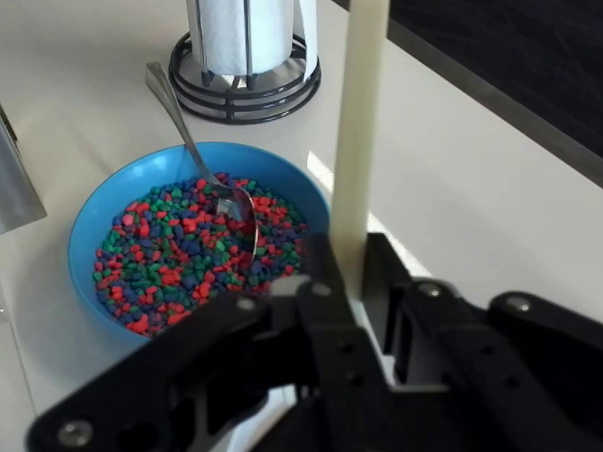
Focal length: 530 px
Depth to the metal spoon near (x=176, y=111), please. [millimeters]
around 407 mm
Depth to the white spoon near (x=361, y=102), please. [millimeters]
around 150 mm
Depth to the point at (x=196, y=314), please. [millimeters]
around 115 mm
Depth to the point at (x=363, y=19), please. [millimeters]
around 147 mm
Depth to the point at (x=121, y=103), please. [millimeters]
around 542 mm
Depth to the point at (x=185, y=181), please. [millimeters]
around 412 mm
